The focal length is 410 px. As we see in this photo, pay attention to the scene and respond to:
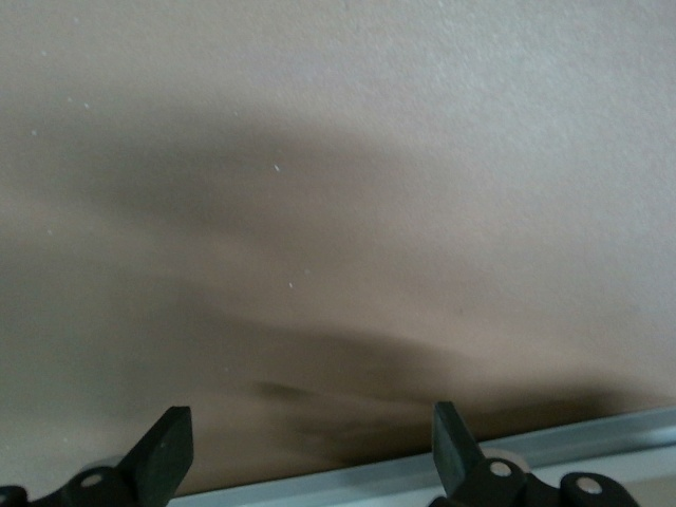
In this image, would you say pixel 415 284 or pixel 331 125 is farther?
pixel 415 284

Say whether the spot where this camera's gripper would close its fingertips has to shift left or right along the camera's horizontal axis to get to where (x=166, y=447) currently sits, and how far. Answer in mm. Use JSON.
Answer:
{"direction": "left", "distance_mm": 45}

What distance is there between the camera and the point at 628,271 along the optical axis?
6.17 inches

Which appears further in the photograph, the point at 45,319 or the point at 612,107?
the point at 45,319

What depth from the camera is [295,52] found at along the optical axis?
13.2cm

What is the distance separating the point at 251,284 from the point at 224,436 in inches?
3.17

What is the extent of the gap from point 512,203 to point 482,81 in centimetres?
4.4

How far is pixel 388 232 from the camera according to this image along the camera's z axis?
6.05 inches

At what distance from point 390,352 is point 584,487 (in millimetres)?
87

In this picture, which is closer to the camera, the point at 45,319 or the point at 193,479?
the point at 45,319

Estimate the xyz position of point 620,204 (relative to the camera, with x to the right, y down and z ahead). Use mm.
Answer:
(102, -20, 148)

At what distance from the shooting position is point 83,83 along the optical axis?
137 mm

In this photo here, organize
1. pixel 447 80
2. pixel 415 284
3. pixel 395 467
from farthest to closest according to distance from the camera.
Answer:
pixel 395 467 > pixel 415 284 > pixel 447 80

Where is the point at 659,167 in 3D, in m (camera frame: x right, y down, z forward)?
(0.112, -0.032, 0.143)

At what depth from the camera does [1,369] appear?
18.0cm

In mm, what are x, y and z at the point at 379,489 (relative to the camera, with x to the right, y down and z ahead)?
(17, 100, 175)

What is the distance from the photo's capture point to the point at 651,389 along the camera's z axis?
175 mm

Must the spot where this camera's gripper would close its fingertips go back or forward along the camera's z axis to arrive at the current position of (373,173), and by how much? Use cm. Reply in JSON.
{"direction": "back", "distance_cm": 1.8}

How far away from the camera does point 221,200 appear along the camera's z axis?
151mm

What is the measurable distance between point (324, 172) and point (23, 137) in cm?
10.7

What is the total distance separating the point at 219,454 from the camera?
19.5 cm

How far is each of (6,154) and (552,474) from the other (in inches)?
9.58

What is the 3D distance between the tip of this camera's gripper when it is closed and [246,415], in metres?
0.040

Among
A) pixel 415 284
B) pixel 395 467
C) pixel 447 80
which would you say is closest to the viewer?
pixel 447 80

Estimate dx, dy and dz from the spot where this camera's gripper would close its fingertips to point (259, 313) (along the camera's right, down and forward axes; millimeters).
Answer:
(-23, -40, 3)

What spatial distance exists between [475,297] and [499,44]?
90mm

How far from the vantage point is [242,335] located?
0.171m
